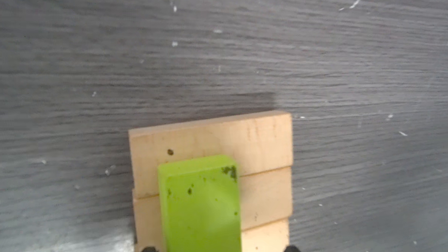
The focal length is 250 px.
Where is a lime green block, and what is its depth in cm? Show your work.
Pixel: (199, 188)
Opposite edges: (165, 247), (240, 241)
Size in pixels = √((240 - 165)² + (247 - 241)²) = 75 px
Actual size ≈ 3.0 cm
Distance = focal length × actual size / size in pixels = 250 × 3.0 / 75 = 10.0 cm
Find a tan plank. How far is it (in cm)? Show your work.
Pixel: (252, 137)
Opposite edges: (132, 164), (291, 143)
Size in pixels = √((291 - 132)² + (164 - 143)²) = 160 px
Actual size ≈ 7.4 cm
Distance = focal length × actual size / size in pixels = 250 × 7.4 / 160 = 11.6 cm
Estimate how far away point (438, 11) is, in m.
0.173
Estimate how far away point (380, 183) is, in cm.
17.0
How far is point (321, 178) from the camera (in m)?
0.152
